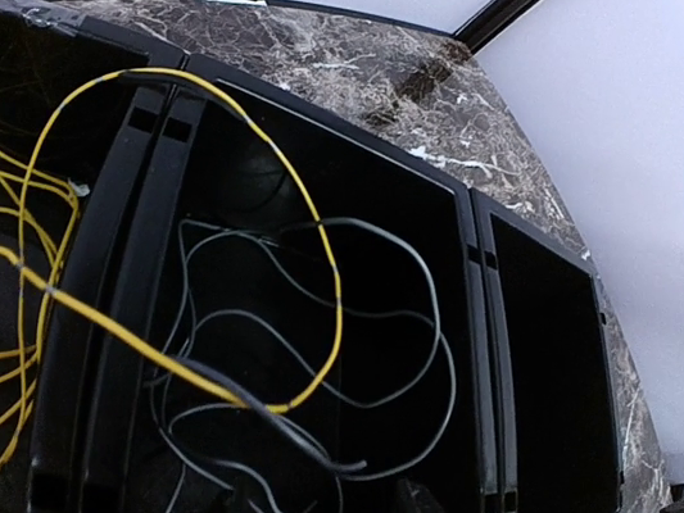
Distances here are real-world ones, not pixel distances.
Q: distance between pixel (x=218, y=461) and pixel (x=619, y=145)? 0.547 metres.
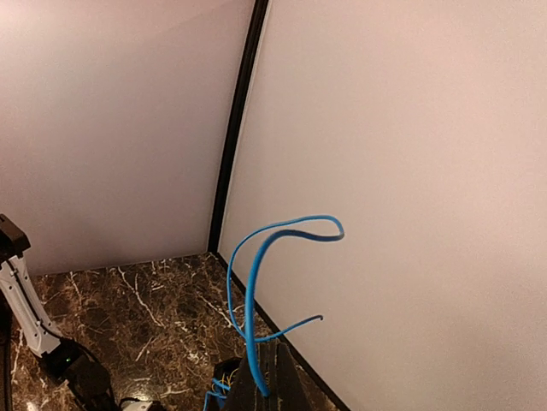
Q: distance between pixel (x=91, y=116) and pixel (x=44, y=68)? 0.193 metres.
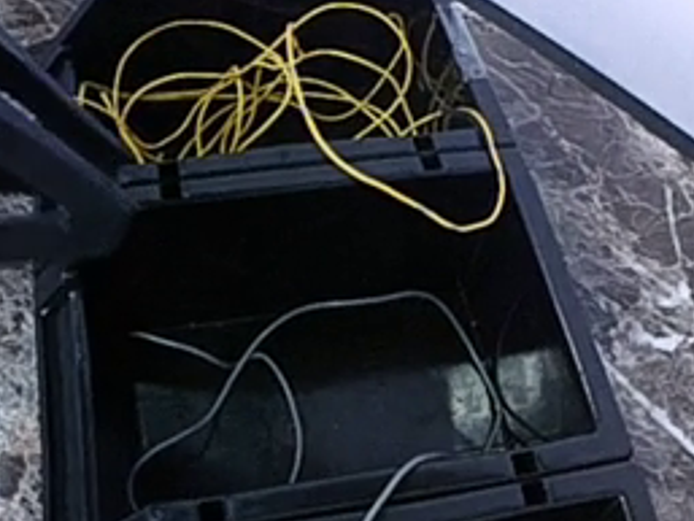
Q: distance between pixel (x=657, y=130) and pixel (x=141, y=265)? 0.276 metres.
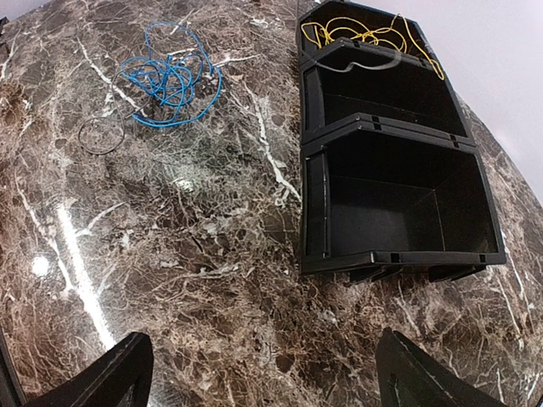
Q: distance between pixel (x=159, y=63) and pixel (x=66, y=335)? 0.340 metres.
